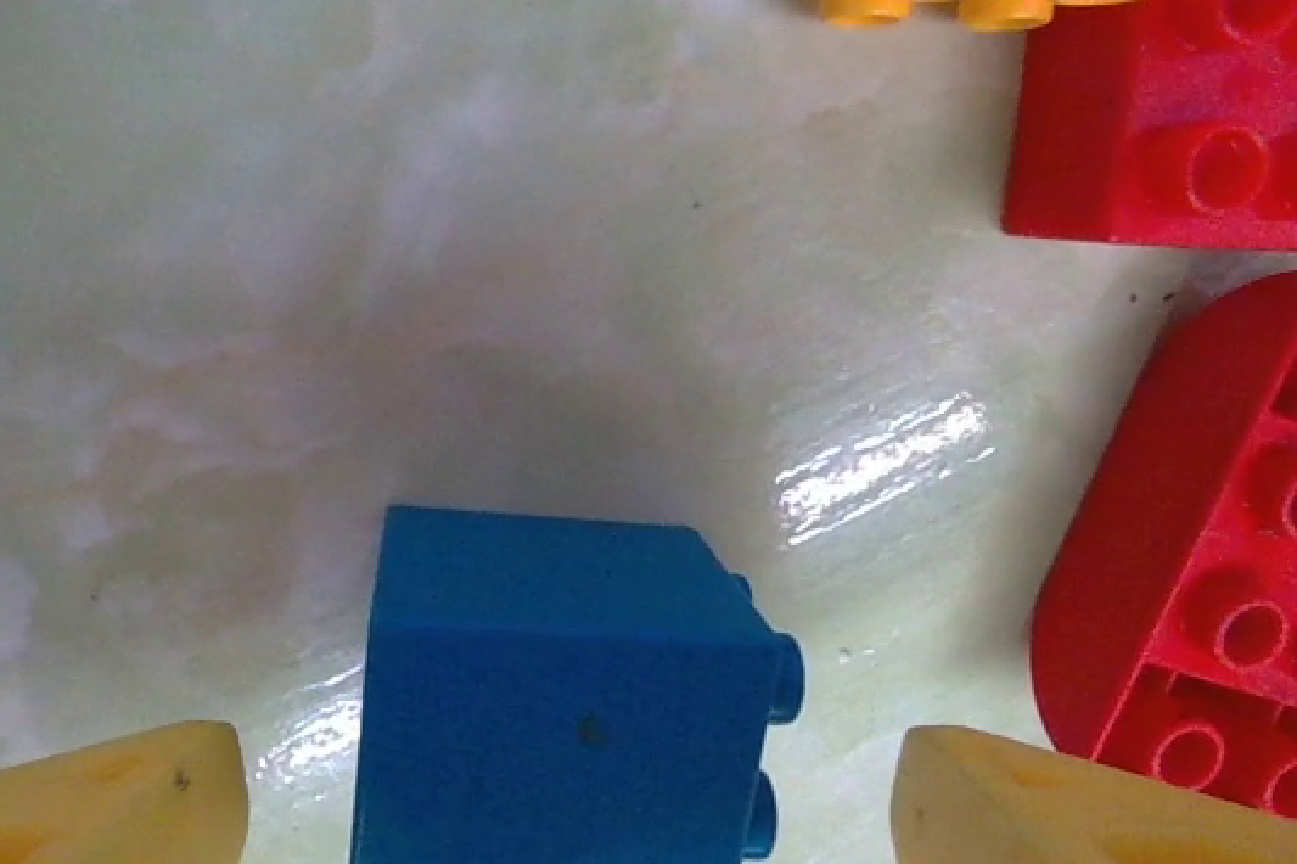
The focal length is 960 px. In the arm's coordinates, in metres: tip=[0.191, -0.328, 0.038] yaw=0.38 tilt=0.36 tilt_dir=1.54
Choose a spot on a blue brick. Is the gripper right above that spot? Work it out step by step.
Blue brick: pixel (558, 719)
Going straight down, the gripper lands at: (568, 711)
Error right in the picture ≈ -0.001 m
Error up in the picture ≈ 0.003 m
Picture right, in the arm's axes = (cos(yaw), sin(yaw)) = (cos(0.38), sin(0.38)) = (0.929, 0.371)
Picture up, in the arm's axes = (-sin(yaw), cos(yaw)) = (-0.371, 0.929)
Move = error right * picture right + error up * picture up = -0.001 * (0.929, 0.371) + 0.003 * (-0.371, 0.929) = (-0.002, 0.002) m
Target = tip + move = (0.191, -0.328) + (-0.002, 0.002) = (0.189, -0.326) m
Distance to move = sqrt((-0.002)^2 + 0.002^2) = 0.003 m
Lined up (within 0.02 m)? 0.003 < 0.02, so yes
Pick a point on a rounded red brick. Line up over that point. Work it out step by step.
Rounded red brick: pixel (1215, 560)
Going straight down, the gripper lands at: (568, 711)
Error right in the picture ≈ 0.077 m
Error up in the picture ≈ 0.010 m
Picture right, in the arm's axes = (cos(yaw), sin(yaw)) = (cos(0.38), sin(0.38)) = (0.929, 0.371)
Picture up, in the arm's axes = (-sin(yaw), cos(yaw)) = (-0.371, 0.929)
Move = error right * picture right + error up * picture up = 0.077 * (0.929, 0.371) + 0.010 * (-0.371, 0.929) = (0.068, 0.038) m
Target = tip + move = (0.191, -0.328) + (0.068, 0.038) = (0.259, -0.290) m
Distance to move = sqrt(0.068^2 + 0.038^2) = 0.078 m
Lined up already (within 0.02 m)? 0.078 >= 0.02, so no
